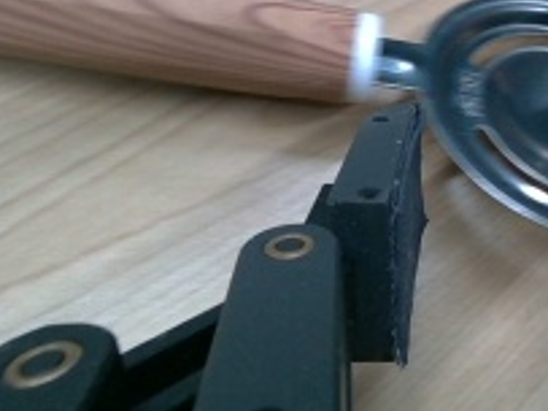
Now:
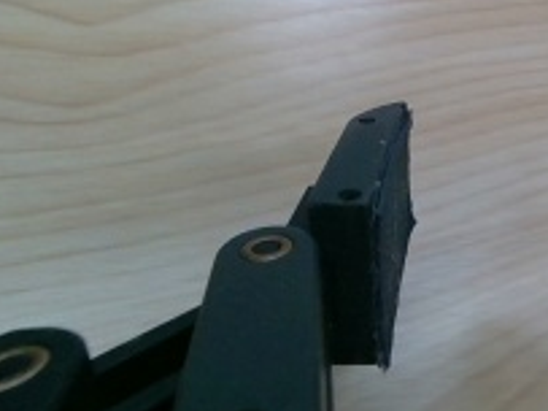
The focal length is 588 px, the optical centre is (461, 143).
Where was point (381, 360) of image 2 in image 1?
on the gripper
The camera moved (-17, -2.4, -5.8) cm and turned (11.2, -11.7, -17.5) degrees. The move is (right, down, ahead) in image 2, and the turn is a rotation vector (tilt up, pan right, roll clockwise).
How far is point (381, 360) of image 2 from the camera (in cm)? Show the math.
In image 1: it moves with the camera, so can't triangulate
Depth by eye ≈ 8.0 cm
